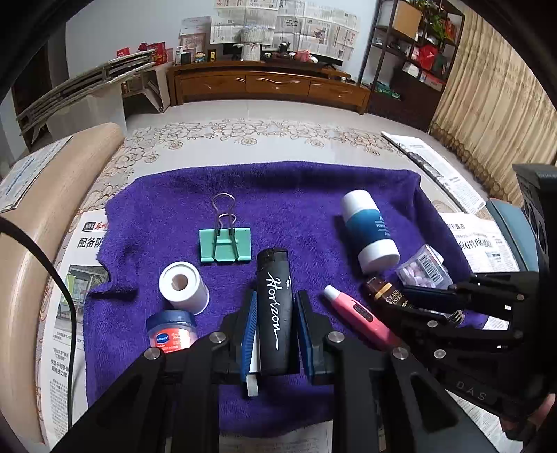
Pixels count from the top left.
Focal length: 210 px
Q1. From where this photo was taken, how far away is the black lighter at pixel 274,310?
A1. 11.4 cm.

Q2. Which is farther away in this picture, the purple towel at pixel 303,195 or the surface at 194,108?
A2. The surface at 194,108.

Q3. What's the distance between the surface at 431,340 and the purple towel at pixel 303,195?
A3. 18.3 cm.

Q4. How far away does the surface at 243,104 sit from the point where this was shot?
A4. 149.4 cm.

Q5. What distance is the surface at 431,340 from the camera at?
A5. 9.0 cm.

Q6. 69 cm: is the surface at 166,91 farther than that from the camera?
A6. Yes.

